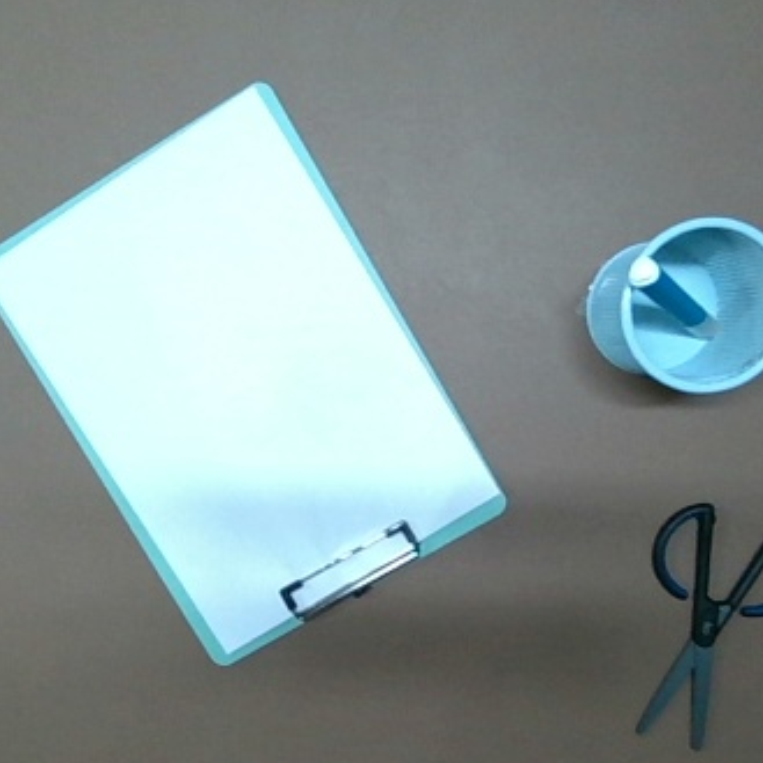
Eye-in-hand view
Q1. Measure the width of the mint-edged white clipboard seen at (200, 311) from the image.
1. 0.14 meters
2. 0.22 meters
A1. 2

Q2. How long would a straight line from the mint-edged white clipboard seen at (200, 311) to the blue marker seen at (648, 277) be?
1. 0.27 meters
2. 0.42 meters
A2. 1

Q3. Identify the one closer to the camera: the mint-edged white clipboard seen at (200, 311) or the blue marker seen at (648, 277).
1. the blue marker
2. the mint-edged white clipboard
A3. 1

